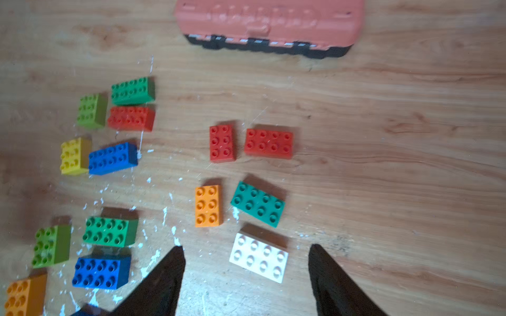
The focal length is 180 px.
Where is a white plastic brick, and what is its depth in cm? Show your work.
Position in the image: (253, 255)
Edges: (232, 246), (285, 268)
Size in the image = √((285 - 232)² + (268 - 246)²) = 57 px
Physical size ≈ 6.5 cm
Distance from the camera = focal length · physical size / size in the image = 180 · 6.5 / 57 = 20.5 cm
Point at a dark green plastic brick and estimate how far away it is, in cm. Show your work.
Position in the image: (108, 232)
Edges: (85, 230), (135, 233)
Size in the image = √((135 - 85)² + (233 - 230)²) = 50 px
Physical size ≈ 6.7 cm
Distance from the camera = focal length · physical size / size in the image = 180 · 6.7 / 50 = 24.1 cm
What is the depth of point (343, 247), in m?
0.22
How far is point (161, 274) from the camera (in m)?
0.07
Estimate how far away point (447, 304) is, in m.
0.19
